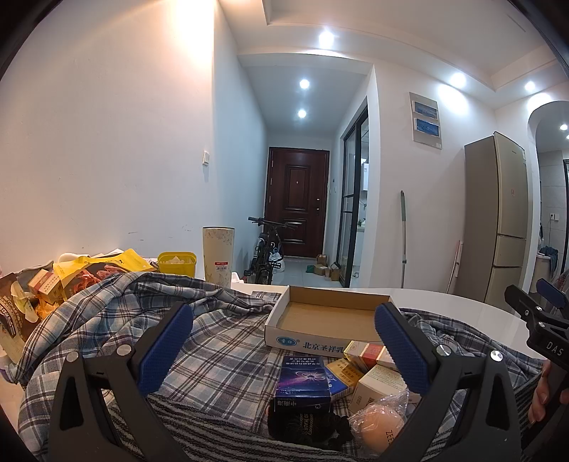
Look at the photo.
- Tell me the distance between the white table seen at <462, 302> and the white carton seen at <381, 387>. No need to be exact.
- ~57 centimetres
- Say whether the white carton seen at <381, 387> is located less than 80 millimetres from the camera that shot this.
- No
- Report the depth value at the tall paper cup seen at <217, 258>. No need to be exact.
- ~51 centimetres
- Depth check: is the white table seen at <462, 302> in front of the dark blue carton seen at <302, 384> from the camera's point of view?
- No
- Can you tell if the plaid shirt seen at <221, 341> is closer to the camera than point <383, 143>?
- Yes
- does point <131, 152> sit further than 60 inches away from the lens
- No
